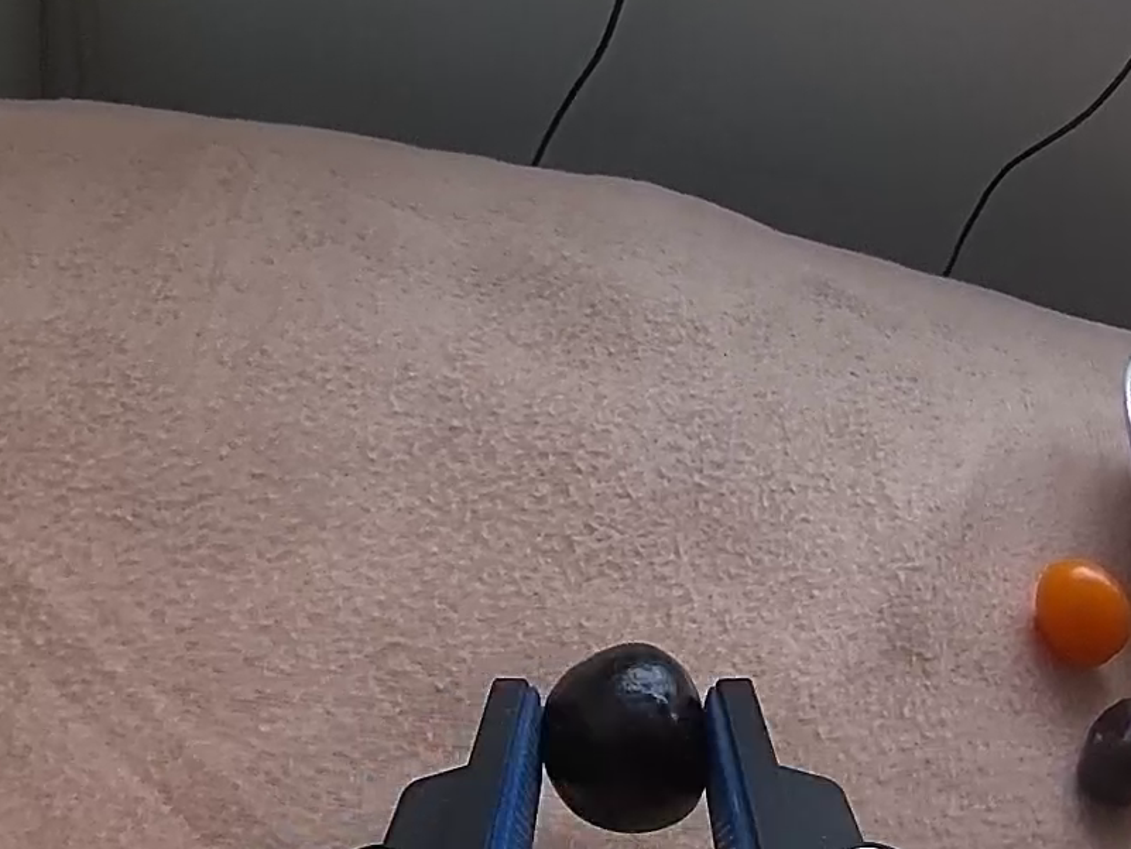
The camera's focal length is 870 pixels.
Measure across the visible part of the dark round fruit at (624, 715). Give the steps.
True size ≈ 2.7 cm
Opposite edges: (624, 643), (624, 832)
Size in pixels = 832 - 643 = 189 px
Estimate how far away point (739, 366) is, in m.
0.228
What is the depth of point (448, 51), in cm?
35.5
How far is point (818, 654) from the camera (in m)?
0.177
